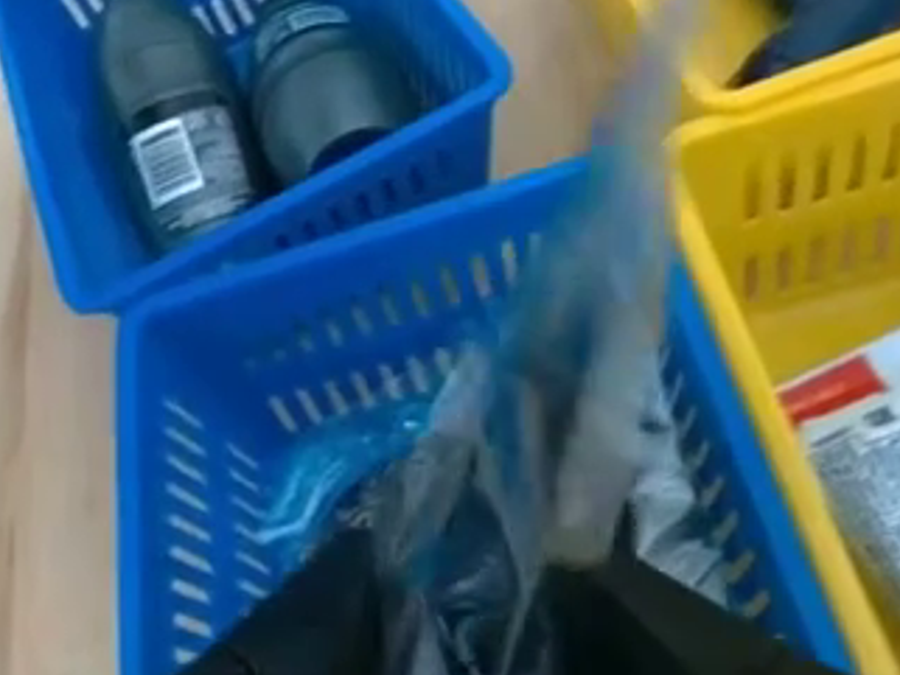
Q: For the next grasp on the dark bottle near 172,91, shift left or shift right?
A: left
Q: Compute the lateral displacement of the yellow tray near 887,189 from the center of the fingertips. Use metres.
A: right by 0.097 metres
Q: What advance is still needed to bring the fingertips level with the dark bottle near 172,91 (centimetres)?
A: roughly 17.5 centimetres
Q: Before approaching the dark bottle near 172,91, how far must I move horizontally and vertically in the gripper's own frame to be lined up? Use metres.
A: left by 0.068 metres / up by 0.049 metres
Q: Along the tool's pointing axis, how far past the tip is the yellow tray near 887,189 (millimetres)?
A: roughly 98 millimetres
